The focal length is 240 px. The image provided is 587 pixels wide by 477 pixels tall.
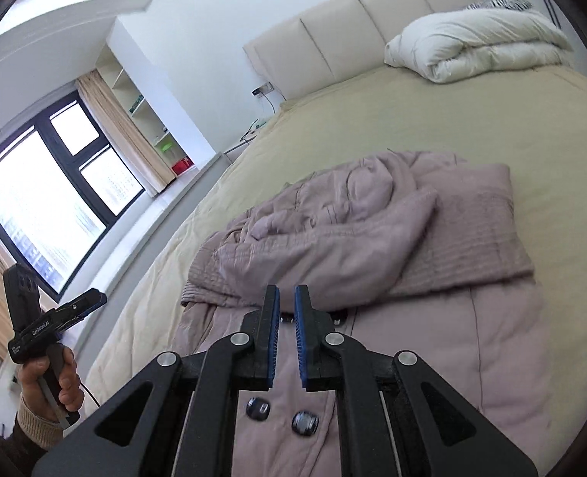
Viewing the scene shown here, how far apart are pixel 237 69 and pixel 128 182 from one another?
1909mm

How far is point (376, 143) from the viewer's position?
56.7 centimetres

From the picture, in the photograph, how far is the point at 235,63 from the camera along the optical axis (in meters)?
1.82

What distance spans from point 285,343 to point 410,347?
0.468 feet

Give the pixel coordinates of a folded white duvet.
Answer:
(476,39)

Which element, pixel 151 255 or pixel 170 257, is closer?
pixel 170 257

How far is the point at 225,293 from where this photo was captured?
0.37 metres

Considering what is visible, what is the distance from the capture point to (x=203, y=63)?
182.8cm

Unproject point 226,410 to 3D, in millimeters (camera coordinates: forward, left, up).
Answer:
(46, 16, -42)

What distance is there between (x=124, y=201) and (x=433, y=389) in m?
3.24

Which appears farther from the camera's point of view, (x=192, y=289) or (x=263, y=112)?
(x=263, y=112)

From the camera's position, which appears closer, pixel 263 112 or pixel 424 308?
pixel 424 308

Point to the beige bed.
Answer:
(388,112)

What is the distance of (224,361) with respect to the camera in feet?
0.21

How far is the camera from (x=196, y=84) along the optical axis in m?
1.94

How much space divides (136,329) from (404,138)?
861mm

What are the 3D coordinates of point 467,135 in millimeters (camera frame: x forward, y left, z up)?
(396, -390, 229)

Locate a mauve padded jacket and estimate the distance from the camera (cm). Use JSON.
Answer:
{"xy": [350, 235], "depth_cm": 24.6}

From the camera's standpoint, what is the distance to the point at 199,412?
4.4cm

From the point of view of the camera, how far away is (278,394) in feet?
0.70
